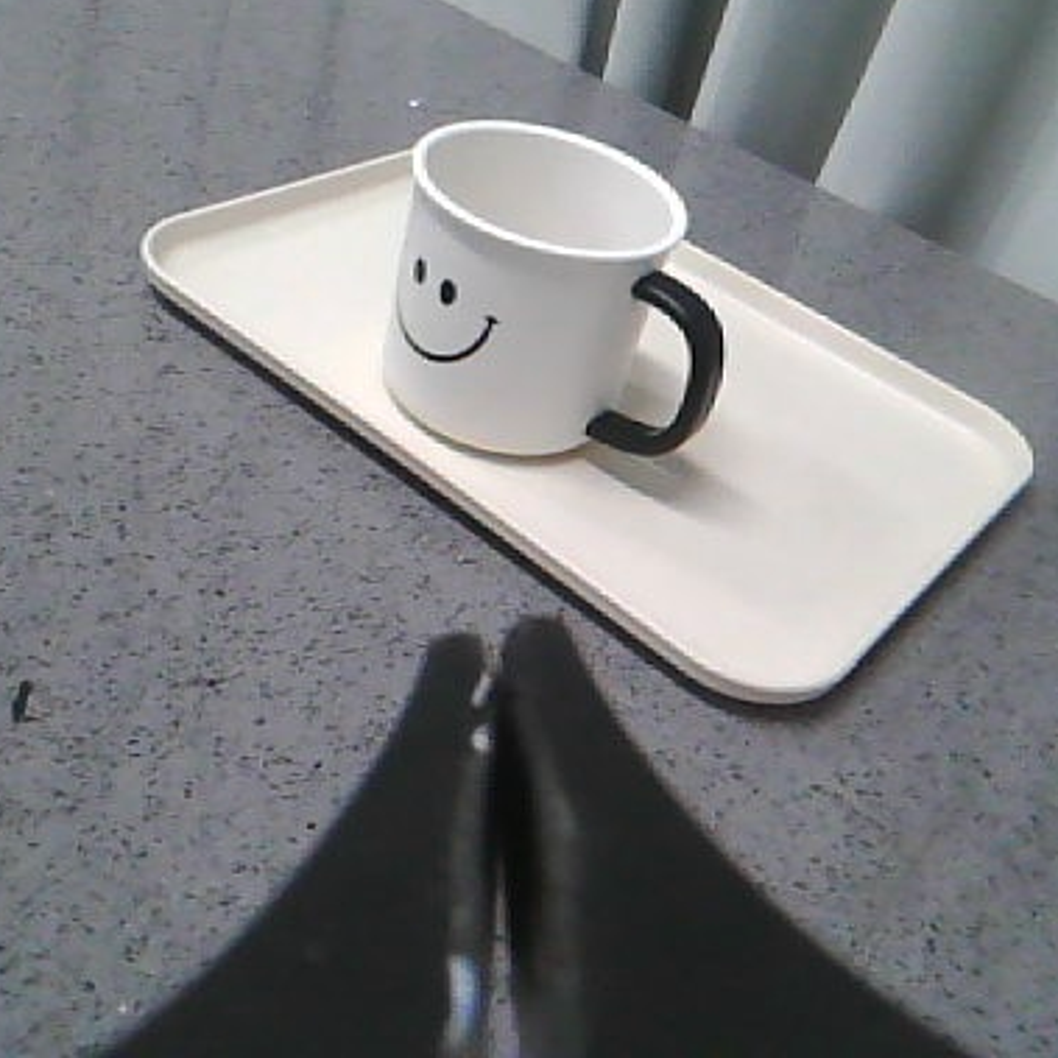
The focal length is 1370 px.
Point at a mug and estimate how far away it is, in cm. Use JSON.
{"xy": [526, 288], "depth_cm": 42.7}
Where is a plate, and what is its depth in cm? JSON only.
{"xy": [861, 498], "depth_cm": 49.7}
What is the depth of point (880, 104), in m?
0.71
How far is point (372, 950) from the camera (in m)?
0.07
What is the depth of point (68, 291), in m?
0.51
